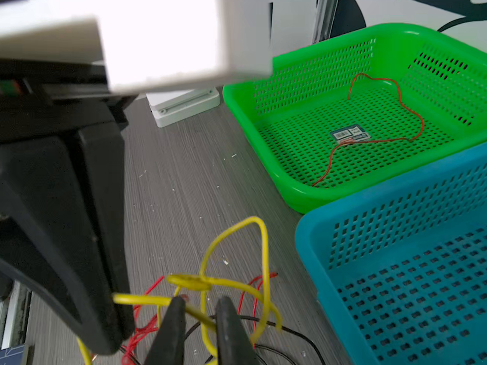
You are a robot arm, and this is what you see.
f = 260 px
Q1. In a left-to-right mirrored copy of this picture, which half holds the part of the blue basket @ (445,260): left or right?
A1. left

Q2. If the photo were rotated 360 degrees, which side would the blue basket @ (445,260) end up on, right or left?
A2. right

